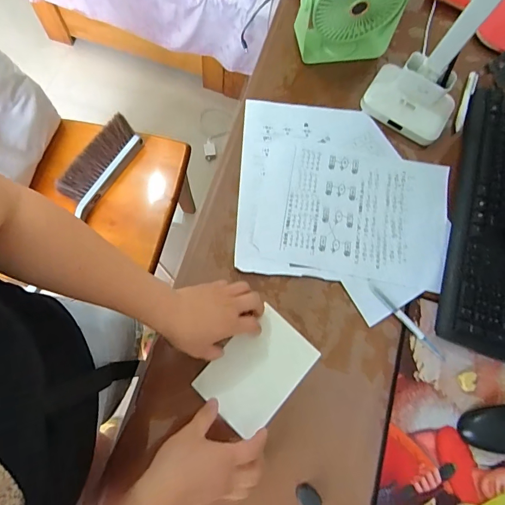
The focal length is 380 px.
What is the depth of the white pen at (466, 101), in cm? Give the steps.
Edges: (475, 71), (456, 133)
Real span parallel to the image plane ≈ 11.3 cm
Apparent span = √((475 - 456)² + (133 - 71)²) = 65 px
Depth = focal length × real span / apparent span = 380 × 11.3 / 65 = 66.1 cm
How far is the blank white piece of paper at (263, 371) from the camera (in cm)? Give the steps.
Edges: (297, 331), (219, 415)
Real span parallel to the image plane ≈ 15.2 cm
Apparent span = √((297 - 219)² + (415 - 331)²) = 115 px
Depth = focal length × real span / apparent span = 380 × 15.2 / 115 = 50.2 cm
